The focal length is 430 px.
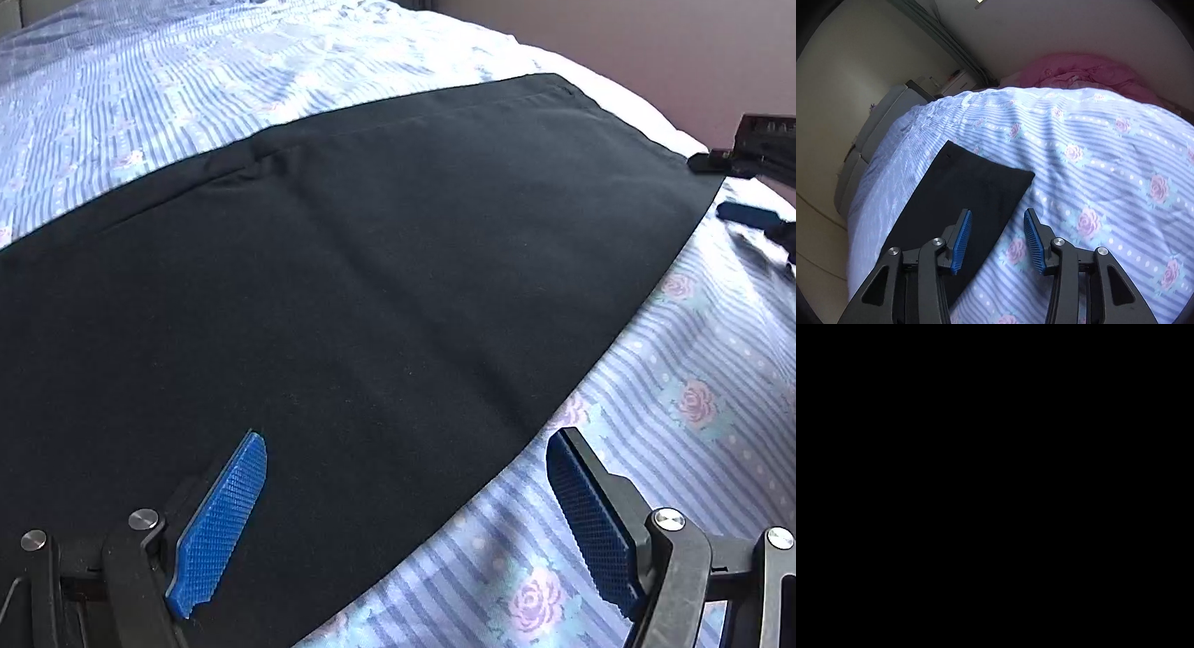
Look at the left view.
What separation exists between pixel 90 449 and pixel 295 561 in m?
0.075

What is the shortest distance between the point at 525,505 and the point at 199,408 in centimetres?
10.1

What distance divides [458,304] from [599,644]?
121 millimetres

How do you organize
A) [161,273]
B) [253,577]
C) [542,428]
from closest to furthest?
1. [253,577]
2. [542,428]
3. [161,273]

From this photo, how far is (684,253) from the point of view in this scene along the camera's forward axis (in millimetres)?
187

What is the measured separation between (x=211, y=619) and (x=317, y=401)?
0.235 feet

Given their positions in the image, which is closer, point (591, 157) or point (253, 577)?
point (253, 577)

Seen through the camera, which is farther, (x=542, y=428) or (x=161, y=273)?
(x=161, y=273)

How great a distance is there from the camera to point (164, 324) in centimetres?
14.1

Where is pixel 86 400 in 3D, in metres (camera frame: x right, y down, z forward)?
(-0.106, 0.026, 0.118)

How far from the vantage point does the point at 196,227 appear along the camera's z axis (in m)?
0.176

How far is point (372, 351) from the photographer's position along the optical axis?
0.139m

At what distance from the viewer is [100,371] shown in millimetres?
126

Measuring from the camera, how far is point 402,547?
104 mm

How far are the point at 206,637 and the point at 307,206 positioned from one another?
0.562 ft

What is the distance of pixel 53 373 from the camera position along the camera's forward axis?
0.403 feet

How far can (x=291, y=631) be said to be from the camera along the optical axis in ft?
0.288

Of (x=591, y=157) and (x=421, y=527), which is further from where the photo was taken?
(x=591, y=157)

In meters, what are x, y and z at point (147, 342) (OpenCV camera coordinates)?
(-0.089, 0.006, 0.136)

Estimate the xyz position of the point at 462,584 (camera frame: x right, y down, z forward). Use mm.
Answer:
(16, 68, 97)

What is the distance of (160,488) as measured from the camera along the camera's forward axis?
4.16 inches

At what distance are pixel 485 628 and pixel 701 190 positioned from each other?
0.285 m

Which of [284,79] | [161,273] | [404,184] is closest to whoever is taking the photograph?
[161,273]
